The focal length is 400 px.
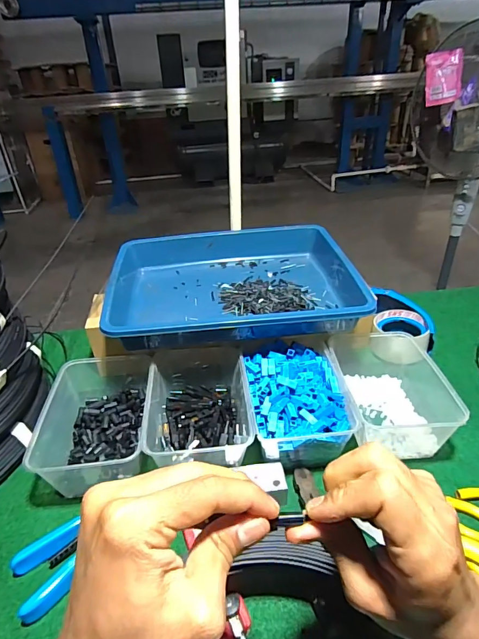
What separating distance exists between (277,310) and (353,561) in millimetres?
376

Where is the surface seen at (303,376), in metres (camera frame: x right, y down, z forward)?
(0.080, 0.071, 0.495)

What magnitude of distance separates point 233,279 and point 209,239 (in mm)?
103

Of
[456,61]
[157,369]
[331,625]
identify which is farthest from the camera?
[456,61]

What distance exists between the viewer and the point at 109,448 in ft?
1.61

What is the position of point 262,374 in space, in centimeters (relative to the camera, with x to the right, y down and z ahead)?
(2.9, 6.9, 50.5)

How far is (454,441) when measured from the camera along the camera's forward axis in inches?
19.13

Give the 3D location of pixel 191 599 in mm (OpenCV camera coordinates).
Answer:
(-21, 121, 171)

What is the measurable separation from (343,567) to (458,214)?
155.6 centimetres

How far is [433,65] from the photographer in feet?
3.70

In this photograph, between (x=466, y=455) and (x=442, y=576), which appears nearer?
(x=442, y=576)

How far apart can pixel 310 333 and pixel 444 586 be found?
38.6 cm

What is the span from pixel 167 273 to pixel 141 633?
566 millimetres

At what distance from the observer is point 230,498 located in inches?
7.62

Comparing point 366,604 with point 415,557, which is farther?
point 366,604

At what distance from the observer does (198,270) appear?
2.250ft

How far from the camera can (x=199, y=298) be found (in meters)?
0.60

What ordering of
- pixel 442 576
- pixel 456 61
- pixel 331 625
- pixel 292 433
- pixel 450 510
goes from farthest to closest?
pixel 456 61, pixel 292 433, pixel 331 625, pixel 450 510, pixel 442 576

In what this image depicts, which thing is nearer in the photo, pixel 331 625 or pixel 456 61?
pixel 331 625

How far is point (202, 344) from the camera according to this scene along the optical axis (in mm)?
545

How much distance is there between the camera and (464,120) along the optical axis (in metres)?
0.67

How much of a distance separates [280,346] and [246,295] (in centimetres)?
10.4

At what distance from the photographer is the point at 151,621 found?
0.16 m
